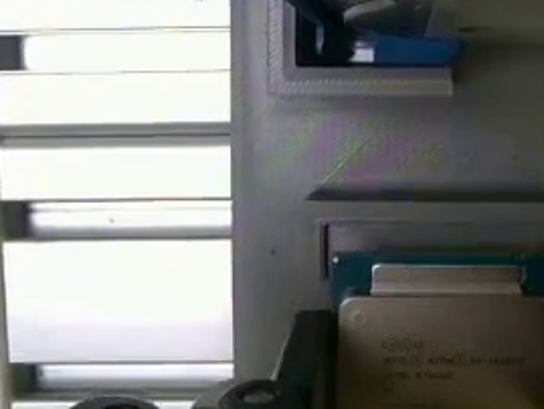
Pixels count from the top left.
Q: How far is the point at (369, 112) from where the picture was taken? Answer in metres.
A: 0.175
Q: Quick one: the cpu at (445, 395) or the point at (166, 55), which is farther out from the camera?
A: point at (166, 55)
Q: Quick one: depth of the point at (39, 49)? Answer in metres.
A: 0.195
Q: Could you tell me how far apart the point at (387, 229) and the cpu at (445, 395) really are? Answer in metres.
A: 0.040
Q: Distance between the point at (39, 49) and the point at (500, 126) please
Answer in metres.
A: 0.110
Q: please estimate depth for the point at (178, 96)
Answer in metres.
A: 0.190
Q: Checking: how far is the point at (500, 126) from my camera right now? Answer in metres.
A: 0.171
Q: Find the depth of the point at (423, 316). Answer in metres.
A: 0.143
